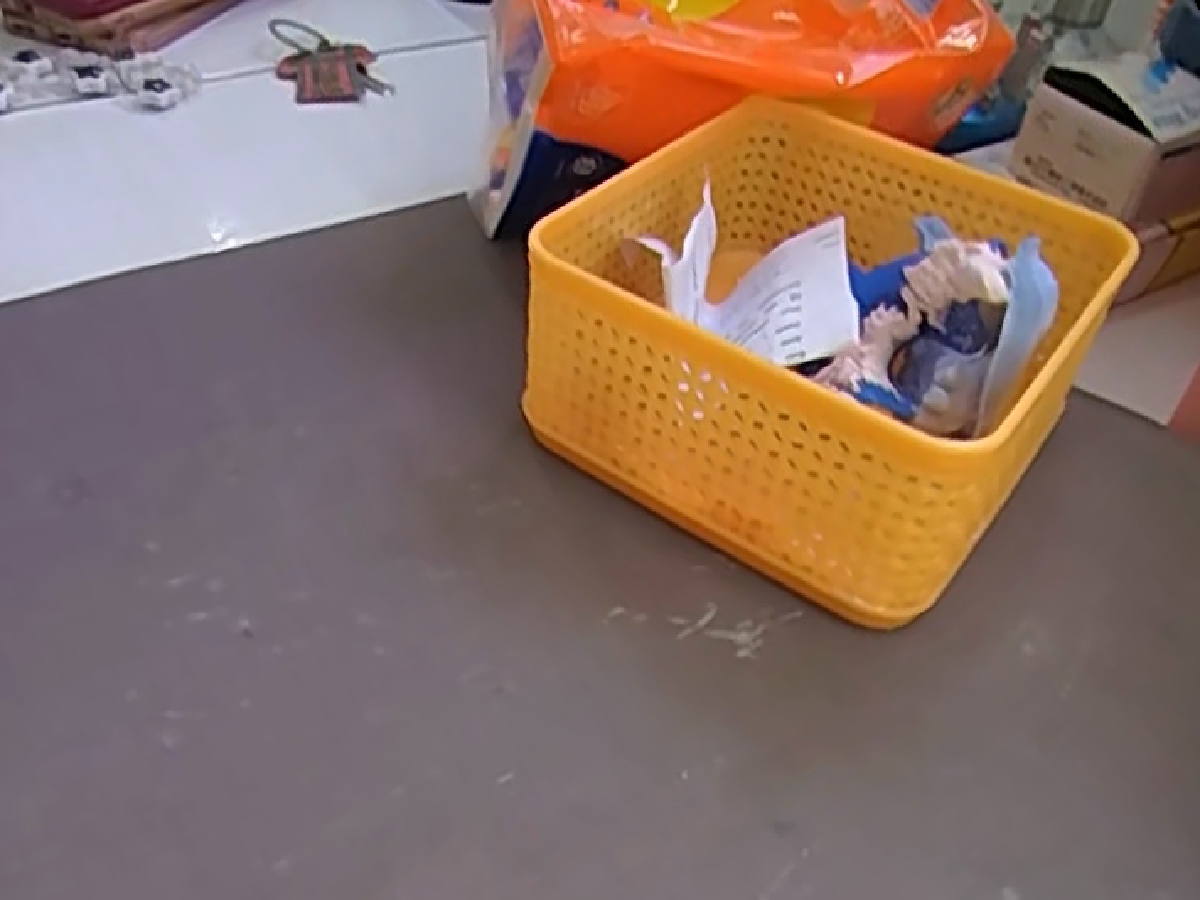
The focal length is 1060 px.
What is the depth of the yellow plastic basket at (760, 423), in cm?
30.6
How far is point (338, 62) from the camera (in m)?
0.491
